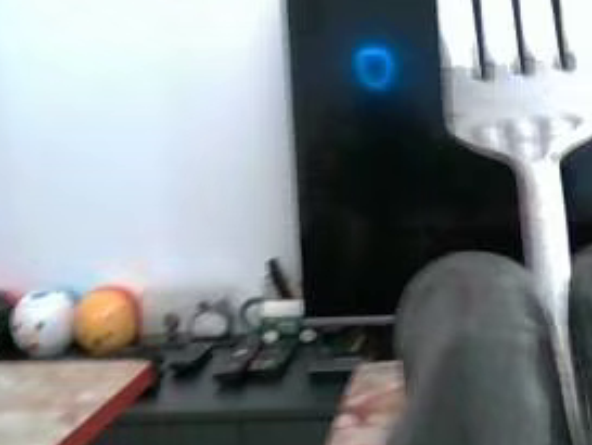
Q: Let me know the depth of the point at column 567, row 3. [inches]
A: 4.9 in
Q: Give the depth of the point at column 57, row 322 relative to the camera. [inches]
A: 62.7 in
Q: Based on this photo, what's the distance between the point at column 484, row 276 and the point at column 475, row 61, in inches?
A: 1.9 in
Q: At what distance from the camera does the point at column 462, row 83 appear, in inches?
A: 4.9 in
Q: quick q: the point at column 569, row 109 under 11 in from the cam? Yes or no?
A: Yes
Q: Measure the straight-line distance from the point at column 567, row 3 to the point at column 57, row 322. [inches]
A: 61.0 in
